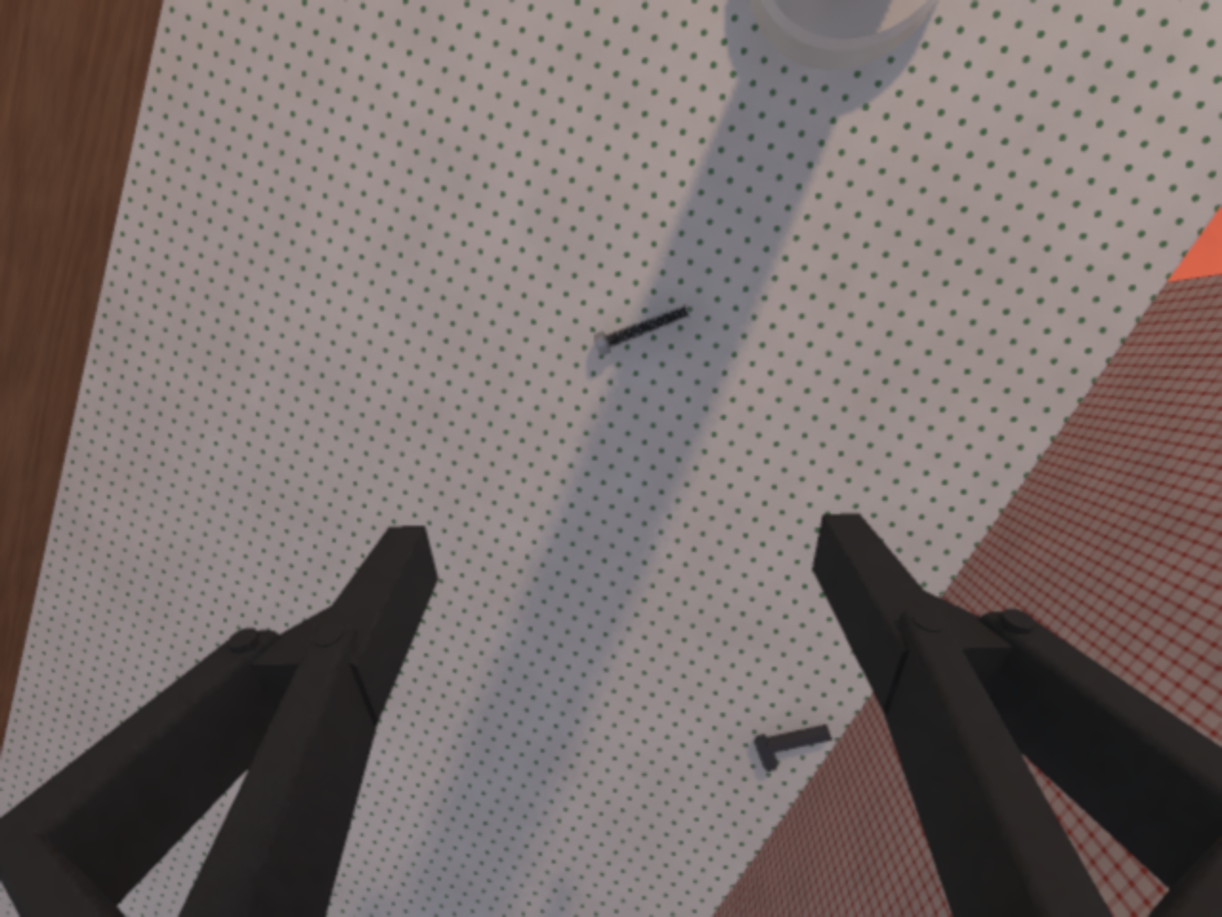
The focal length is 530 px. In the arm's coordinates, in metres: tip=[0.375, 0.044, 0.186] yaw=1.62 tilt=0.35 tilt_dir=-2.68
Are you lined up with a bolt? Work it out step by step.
Bolt: pixel (636, 329)
Going straight down, the gripper lands at: (665, 437)
Offset right in the image ≈ -0.014 m
Offset up in the image ≈ 0.059 m
Image right, in the arm's axes = (cos(yaw), sin(yaw)) = (cos(1.62), sin(1.62)) = (-0.049, 0.999)
Image up, in the arm's axes = (-sin(yaw), cos(yaw)) = (-0.999, -0.049)
Move = offset right · image right + offset up · image up = -0.014 · (-0.049, 0.999) + 0.059 · (-0.999, -0.049) = (-0.058, -0.017) m
Target = tip + move = (0.375, 0.044) + (-0.058, -0.017) = (0.317, 0.027) m
Length of the move = √((-0.058)² + (-0.017)²) = 0.060 m
Lined up (within 0.02 m)? 0.060 ≥ 0.02, so no
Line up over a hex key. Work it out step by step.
Hex key: pixel (787, 742)
Going straight down, the gripper lands at: (665, 437)
Offset right in the image ≈ 0.070 m
Offset up in the image ≈ -0.180 m
Image right, in the arm's axes = (cos(yaw), sin(yaw)) = (cos(1.62), sin(1.62)) = (-0.049, 0.999)
Image up, in the arm's axes = (-sin(yaw), cos(yaw)) = (-0.999, -0.049)
Move = offset right · image right + offset up · image up = 0.070 · (-0.049, 0.999) + (-0.180) · (-0.999, -0.049) = (0.176, 0.079) m
Target = tip + move = (0.375, 0.044) + (0.176, 0.079) = (0.551, 0.123) m
Length of the move = √(0.176² + 0.079²) = 0.193 m
Lined up before moving (within 0.02 m)? 0.193 ≥ 0.02, so no
